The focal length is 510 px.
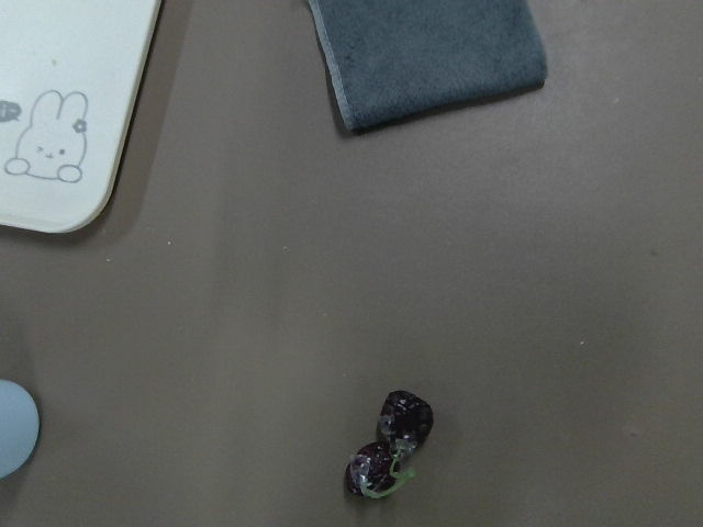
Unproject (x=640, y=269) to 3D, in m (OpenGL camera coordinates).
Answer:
(0.154, -0.004, -0.272)

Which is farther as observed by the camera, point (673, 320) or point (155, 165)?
point (155, 165)

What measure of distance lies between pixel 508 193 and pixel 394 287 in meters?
0.084

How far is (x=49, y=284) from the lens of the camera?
0.325 meters

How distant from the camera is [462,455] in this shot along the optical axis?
0.270 metres

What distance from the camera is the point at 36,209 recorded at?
13.15 inches

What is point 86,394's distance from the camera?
1.013ft

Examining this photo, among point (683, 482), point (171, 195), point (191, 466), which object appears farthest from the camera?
point (171, 195)

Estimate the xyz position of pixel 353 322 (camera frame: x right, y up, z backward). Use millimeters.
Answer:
(0, -35, -291)

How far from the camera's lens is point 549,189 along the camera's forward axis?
286mm

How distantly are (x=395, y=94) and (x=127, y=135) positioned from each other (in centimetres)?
17.8

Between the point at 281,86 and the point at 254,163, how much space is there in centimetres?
5.3

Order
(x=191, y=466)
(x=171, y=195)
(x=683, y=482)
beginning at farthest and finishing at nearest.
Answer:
(x=171, y=195)
(x=191, y=466)
(x=683, y=482)

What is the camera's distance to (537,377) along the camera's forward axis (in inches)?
10.68

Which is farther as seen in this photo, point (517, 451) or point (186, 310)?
point (186, 310)

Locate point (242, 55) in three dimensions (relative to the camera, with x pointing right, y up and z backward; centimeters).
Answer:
(-7.2, 13.5, -33.1)

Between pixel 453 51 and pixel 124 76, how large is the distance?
216 mm

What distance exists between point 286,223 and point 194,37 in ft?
0.477

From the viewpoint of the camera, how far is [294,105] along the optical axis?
319 mm

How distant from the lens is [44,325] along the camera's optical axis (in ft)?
1.053

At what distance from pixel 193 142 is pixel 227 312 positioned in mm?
113

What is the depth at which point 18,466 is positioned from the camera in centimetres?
29.6

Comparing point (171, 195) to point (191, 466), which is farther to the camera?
point (171, 195)
